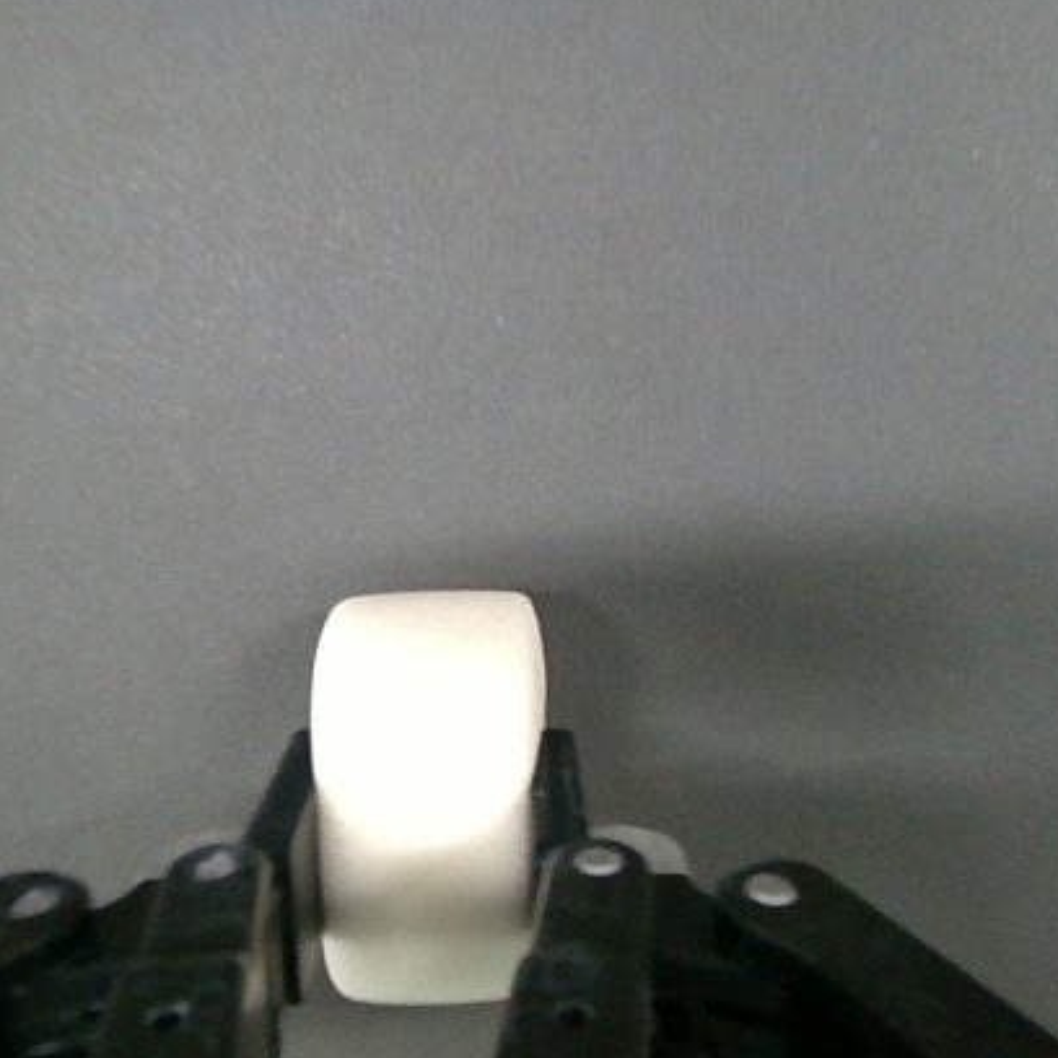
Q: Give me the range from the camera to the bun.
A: 0.136 metres.
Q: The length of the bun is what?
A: 0.058 metres.
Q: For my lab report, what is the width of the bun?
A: 0.030 metres.
